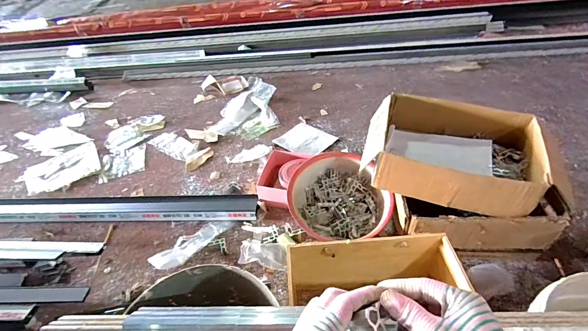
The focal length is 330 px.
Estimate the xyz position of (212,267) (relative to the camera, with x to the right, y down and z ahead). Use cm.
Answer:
(-15.7, 19.6, 63.3)

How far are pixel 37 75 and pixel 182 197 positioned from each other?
65.72 inches

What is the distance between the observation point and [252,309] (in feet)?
1.660

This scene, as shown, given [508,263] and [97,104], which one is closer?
[508,263]

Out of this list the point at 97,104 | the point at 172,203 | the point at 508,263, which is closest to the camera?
the point at 508,263

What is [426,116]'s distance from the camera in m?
0.981

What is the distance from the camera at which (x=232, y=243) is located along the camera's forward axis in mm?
1046

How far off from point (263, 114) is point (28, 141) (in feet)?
3.835

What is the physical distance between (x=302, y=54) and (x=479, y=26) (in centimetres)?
116.1

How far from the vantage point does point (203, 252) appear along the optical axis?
3.402ft

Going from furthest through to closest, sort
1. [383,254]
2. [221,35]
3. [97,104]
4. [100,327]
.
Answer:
[221,35], [97,104], [383,254], [100,327]

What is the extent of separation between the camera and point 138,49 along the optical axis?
7.375 feet

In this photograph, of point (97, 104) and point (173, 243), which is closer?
point (173, 243)

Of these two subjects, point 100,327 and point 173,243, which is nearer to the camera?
point 100,327

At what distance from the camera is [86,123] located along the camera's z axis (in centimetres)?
174.9

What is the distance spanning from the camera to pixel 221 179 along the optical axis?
1.307 m

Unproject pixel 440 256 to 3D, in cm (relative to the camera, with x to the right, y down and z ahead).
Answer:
(35.2, 21.7, 79.0)

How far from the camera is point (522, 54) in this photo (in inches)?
76.32

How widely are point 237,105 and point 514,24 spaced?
1.993 m

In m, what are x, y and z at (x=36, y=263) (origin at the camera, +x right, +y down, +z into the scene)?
(-0.792, 0.303, 1.015)

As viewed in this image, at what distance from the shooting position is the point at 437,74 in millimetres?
1878

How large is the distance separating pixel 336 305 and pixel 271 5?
2436mm

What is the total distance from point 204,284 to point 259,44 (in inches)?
77.48
